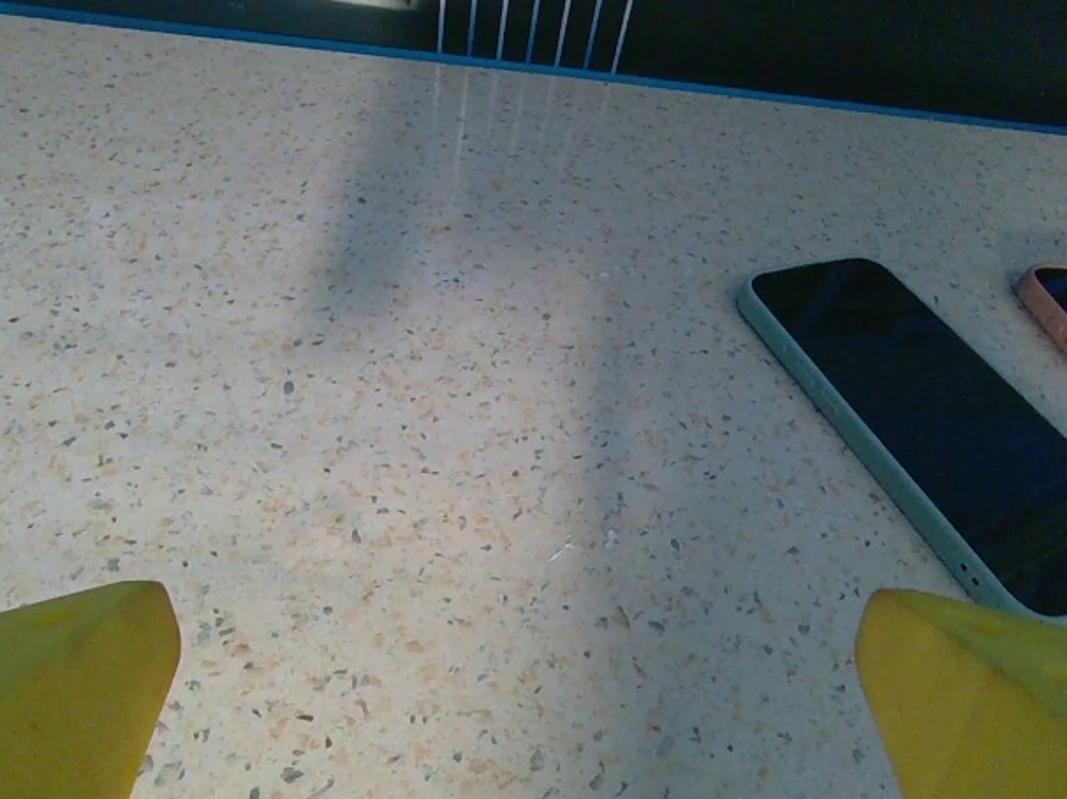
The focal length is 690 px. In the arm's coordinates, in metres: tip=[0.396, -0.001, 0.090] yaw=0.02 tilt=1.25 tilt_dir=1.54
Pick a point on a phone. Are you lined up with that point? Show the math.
Phone: pixel (963, 454)
Where the gripper would land, going straight down: (458, 780)
Offset right in the picture: about 0.158 m
Offset up in the picture: about 0.097 m
Picture right, in the arm's axes = (cos(yaw), sin(yaw)) = (cos(0.02), sin(0.02)) = (1.000, 0.020)
Picture up, in the arm's axes = (-sin(yaw), cos(yaw)) = (-0.020, 1.000)
Move = offset right * picture right + offset up * picture up = 0.158 * (1.000, 0.020) + 0.097 * (-0.020, 1.000) = (0.156, 0.100) m
Goal = tip + move = (0.396, -0.001) + (0.156, 0.100) = (0.552, 0.099) m
Distance to move = sqrt(0.156^2 + 0.100^2) = 0.185 m
Lined up (within 0.02 m)? 0.185 >= 0.02, so no
